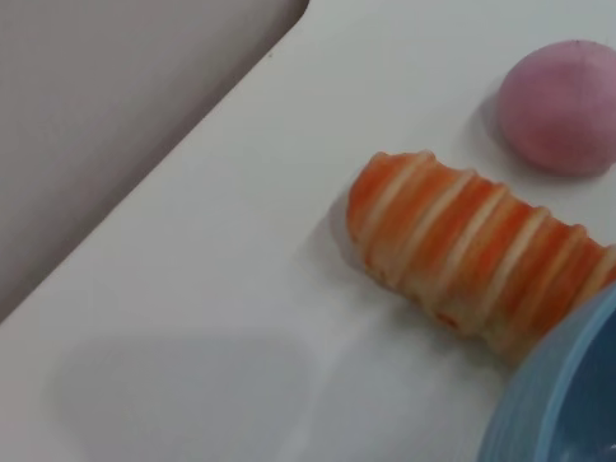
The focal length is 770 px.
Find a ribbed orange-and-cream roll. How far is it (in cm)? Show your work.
Pixel: (443, 236)
Opposite edges: (439, 321), (510, 193)
Size in pixels = sqrt((510 - 439)**2 + (321 - 193)**2) = 146 px
True size ~ 6.1 cm
Distance = focal length * true size / size in pixels = 770 * 6.1 / 146 = 32.2 cm
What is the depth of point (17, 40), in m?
0.305
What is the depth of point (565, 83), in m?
0.342
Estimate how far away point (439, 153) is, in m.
0.376
